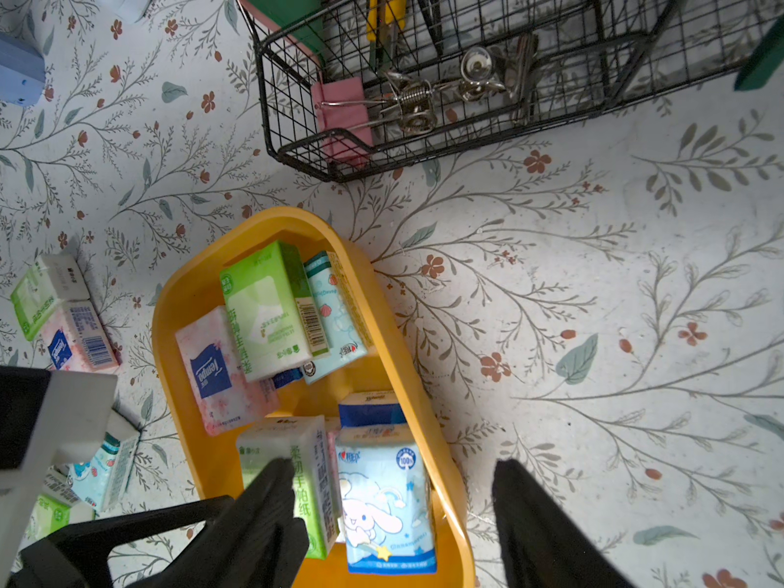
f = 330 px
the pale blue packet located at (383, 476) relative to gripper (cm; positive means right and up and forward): -0.8, -8.5, +6.0
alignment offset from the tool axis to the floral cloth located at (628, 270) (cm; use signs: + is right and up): +14.0, +0.7
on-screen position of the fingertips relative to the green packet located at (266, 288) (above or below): below
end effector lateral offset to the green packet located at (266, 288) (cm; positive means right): -8.5
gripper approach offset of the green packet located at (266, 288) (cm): 12.5
